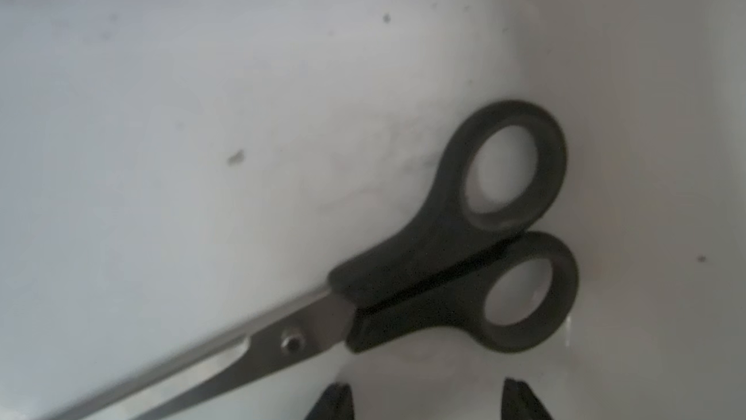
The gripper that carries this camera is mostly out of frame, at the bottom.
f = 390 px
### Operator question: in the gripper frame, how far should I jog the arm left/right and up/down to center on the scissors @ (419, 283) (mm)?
3 mm to the left / 25 mm up.

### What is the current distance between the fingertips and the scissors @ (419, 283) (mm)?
28 mm.

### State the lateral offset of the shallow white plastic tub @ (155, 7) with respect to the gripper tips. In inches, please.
1.8 in to the left.

